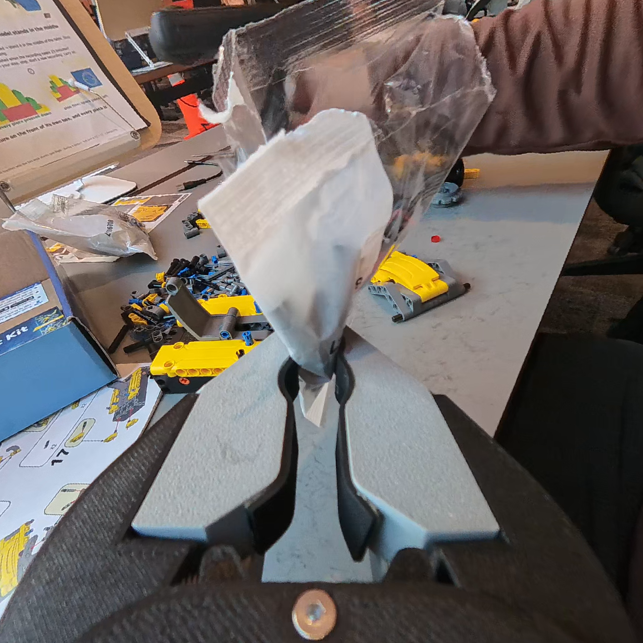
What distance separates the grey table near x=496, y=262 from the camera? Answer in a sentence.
In camera coordinates, the grey table near x=496, y=262 has a depth of 312 mm.
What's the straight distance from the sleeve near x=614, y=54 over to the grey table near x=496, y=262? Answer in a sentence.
distance from the sleeve near x=614, y=54 to the grey table near x=496, y=262 is roughly 168 mm
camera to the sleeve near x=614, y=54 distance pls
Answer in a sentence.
In camera coordinates, the sleeve near x=614, y=54 has a depth of 299 mm.
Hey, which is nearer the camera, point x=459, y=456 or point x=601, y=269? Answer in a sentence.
Out of point x=459, y=456 and point x=601, y=269, closest to the camera is point x=459, y=456.
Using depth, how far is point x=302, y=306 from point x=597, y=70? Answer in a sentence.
Going straight from point x=302, y=306 to point x=597, y=70 covers 356 mm.
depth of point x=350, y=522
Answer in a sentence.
The distance between the lens and point x=350, y=522 is 71 mm.
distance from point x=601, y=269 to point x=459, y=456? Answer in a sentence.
The direct distance between point x=601, y=269 and point x=459, y=456 works out to 1363 mm.
